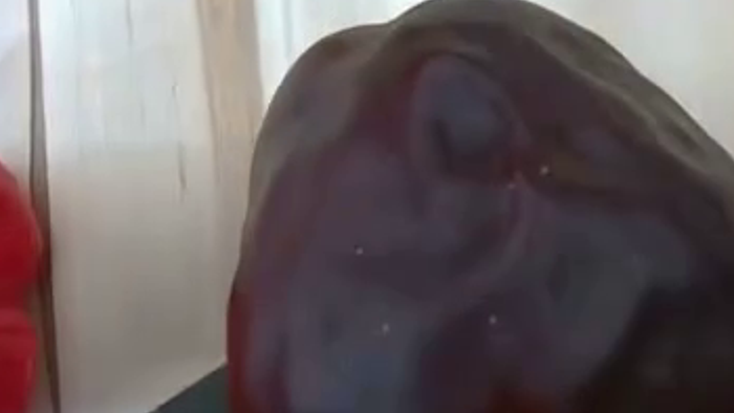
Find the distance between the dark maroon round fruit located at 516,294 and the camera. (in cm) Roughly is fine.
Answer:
Approximately 6 cm.
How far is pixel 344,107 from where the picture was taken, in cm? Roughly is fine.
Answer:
Approximately 7 cm.
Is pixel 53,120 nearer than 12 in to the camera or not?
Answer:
Yep.
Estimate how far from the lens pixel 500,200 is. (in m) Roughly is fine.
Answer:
Approximately 0.06 m.
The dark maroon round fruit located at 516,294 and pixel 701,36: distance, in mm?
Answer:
Approximately 97 mm.
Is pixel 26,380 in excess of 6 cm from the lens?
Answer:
Yep.
